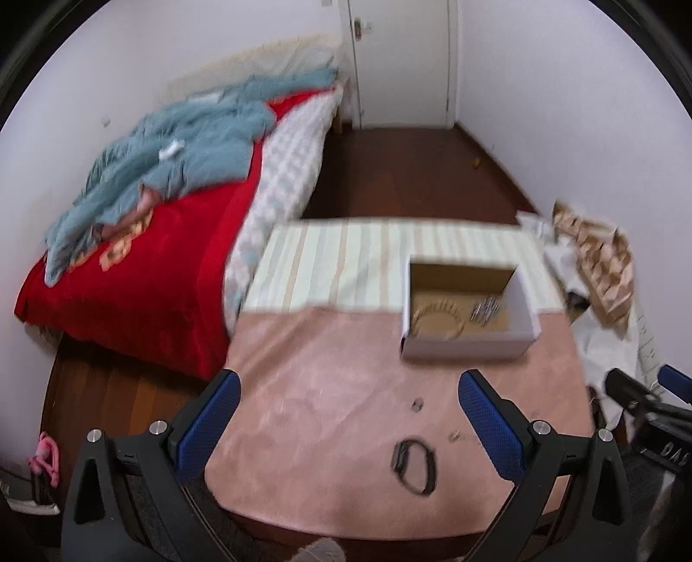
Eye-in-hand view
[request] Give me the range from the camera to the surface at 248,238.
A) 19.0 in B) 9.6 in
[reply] A) 19.0 in
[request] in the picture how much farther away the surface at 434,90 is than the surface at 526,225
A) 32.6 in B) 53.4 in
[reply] A) 32.6 in
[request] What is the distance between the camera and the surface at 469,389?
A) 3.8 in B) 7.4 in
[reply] A) 3.8 in
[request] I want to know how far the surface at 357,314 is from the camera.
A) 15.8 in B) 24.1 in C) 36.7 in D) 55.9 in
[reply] A) 15.8 in
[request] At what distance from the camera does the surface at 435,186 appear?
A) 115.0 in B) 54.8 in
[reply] B) 54.8 in
